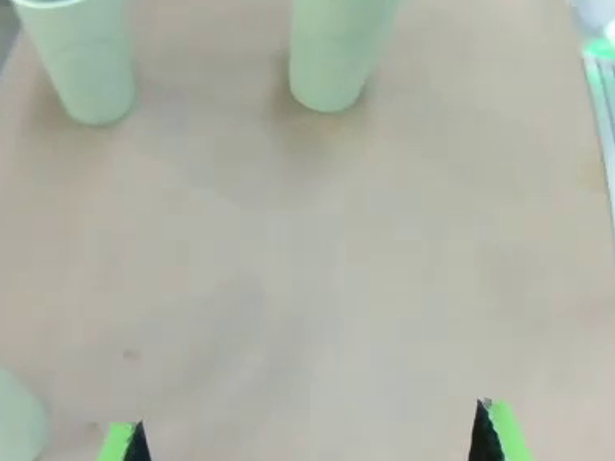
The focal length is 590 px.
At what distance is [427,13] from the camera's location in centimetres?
59.4

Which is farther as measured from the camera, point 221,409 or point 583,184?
point 583,184

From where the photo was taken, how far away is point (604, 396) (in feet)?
1.453

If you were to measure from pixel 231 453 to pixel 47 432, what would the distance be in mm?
135

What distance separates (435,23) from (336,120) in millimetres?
178

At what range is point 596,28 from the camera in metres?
0.813

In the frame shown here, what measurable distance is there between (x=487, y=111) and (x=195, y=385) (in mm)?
370

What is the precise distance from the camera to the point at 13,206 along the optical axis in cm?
45.0

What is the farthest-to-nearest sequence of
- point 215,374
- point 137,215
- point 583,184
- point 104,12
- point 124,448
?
point 583,184, point 137,215, point 215,374, point 104,12, point 124,448

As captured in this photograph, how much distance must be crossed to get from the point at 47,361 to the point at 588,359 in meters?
0.437

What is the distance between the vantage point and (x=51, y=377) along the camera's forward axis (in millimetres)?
397

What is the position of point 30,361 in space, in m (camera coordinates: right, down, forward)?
(-0.207, 0.097, 0.400)

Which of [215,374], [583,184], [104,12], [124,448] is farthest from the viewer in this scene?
[583,184]

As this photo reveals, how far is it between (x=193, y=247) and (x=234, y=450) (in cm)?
15.9

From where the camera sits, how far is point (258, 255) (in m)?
0.459

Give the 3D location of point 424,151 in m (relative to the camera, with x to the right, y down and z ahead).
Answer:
(0.105, -0.071, 0.518)

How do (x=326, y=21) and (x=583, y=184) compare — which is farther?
(x=583, y=184)

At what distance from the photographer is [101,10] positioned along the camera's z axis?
36.7cm

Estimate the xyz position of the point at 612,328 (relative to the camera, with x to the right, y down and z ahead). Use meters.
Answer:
(0.271, 0.084, 0.469)

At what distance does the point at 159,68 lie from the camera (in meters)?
0.524

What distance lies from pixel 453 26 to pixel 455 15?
19mm

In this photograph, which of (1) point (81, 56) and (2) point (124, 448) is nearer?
(2) point (124, 448)

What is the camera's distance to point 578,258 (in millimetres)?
494
